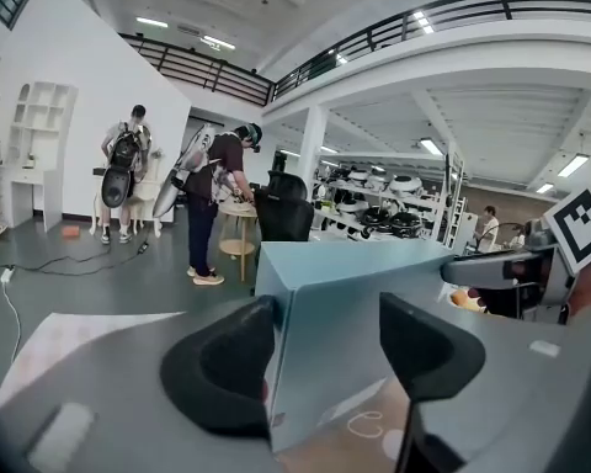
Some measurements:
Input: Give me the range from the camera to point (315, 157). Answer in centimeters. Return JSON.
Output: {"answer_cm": 266.9}
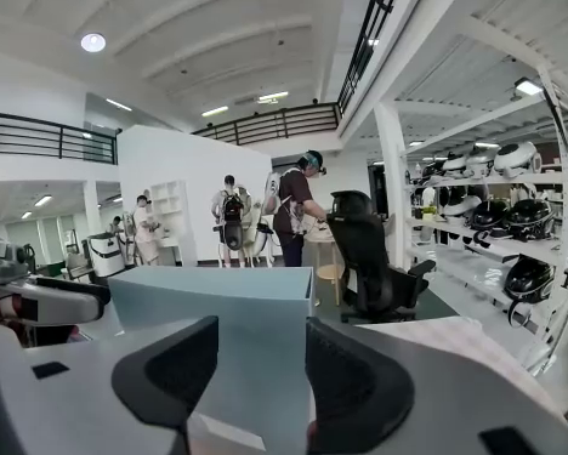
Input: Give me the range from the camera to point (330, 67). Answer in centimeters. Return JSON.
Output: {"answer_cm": 434.2}
